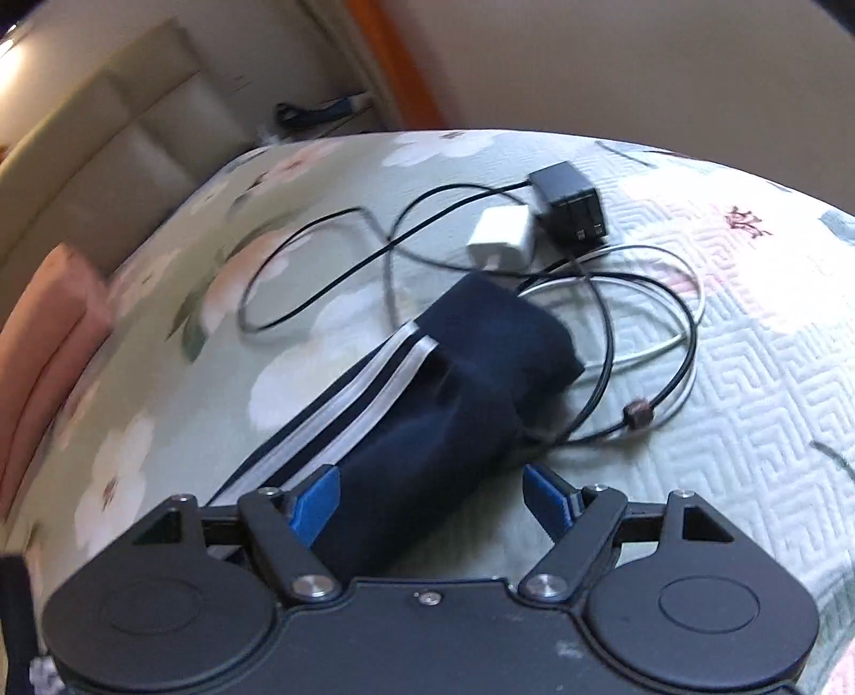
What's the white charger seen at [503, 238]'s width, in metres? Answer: 0.046 metres
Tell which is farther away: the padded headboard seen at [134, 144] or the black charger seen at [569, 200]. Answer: the padded headboard
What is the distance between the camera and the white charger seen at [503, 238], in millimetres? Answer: 259 millimetres
